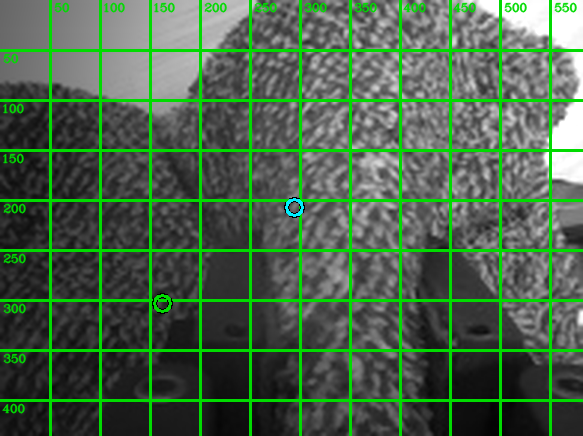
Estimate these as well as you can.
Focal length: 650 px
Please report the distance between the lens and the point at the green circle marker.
About 9.3 centimeters
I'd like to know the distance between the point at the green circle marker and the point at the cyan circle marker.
About 2.7 centimeters
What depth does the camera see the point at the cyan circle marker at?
About 8.0 centimeters
